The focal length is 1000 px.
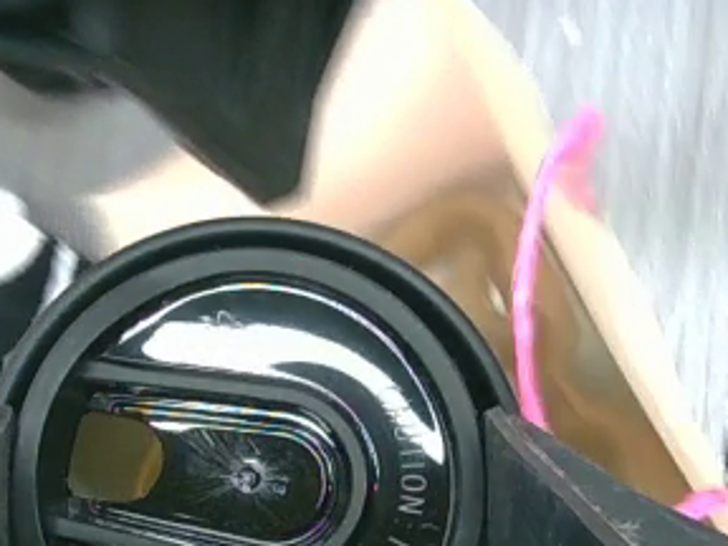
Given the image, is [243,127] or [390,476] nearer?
[390,476]

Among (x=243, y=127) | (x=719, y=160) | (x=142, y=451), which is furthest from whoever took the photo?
(x=719, y=160)

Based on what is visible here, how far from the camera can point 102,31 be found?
170 millimetres

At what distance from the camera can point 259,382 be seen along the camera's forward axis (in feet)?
0.468

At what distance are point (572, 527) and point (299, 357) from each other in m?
0.054

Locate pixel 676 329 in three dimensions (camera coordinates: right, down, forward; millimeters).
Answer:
(148, 28, 488)

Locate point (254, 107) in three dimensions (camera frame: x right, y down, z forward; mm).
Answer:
(-24, -36, 215)

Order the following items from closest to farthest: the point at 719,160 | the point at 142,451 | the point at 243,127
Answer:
1. the point at 142,451
2. the point at 243,127
3. the point at 719,160

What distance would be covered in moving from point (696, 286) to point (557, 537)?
1.323 feet

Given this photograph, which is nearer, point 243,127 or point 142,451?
point 142,451

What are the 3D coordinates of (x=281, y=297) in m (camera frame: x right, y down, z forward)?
(-0.012, 0.004, 0.146)

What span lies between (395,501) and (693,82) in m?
0.407

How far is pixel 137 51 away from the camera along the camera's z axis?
7.14 inches

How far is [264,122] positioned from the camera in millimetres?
219

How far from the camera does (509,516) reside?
0.429 feet

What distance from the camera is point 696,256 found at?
49.0cm

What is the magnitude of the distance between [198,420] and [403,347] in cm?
3.2

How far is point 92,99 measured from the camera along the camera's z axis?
1.873ft

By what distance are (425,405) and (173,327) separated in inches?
1.54

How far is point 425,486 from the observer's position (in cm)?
14.7

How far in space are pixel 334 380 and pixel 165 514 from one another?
32 millimetres

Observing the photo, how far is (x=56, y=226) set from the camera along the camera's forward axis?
565mm
